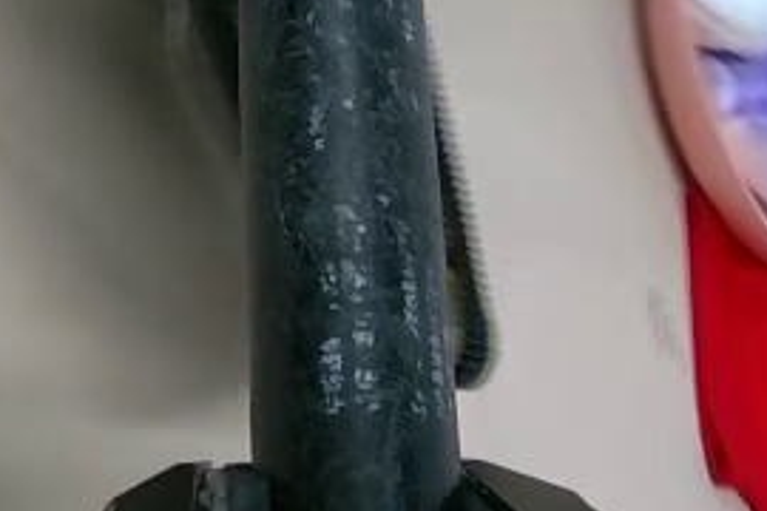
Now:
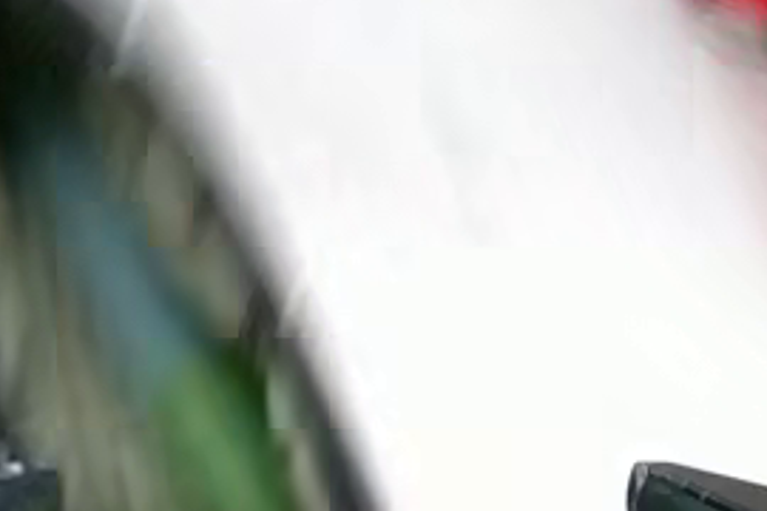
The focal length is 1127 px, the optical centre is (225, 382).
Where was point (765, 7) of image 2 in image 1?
out of view
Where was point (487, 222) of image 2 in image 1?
out of view
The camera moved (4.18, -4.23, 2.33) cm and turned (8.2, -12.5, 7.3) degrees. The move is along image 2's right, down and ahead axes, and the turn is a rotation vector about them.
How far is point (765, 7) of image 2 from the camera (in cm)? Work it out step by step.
In image 1: out of view, so can't triangulate
Depth by eye ≈ 49.5 cm
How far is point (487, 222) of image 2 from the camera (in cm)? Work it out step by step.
In image 1: out of view, so can't triangulate
Depth by eye ≈ 34.7 cm
